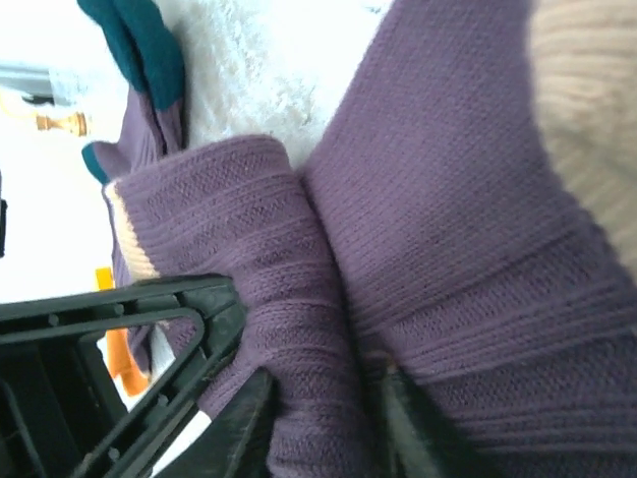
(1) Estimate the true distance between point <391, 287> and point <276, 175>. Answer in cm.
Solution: 3.8 centimetres
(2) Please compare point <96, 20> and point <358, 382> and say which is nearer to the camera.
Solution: point <358, 382>
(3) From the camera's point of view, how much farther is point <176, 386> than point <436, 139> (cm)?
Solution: 2.3 centimetres
